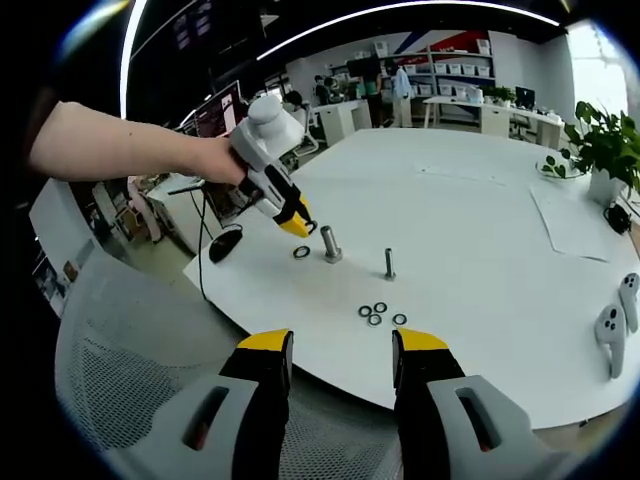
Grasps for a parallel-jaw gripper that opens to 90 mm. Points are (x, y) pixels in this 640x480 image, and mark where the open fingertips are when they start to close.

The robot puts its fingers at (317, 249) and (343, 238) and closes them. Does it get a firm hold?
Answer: Yes

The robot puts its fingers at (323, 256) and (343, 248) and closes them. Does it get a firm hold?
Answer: No

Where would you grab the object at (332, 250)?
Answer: [[321, 248], [338, 236]]

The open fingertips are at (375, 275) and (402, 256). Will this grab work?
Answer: Yes

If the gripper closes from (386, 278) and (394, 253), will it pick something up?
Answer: Yes

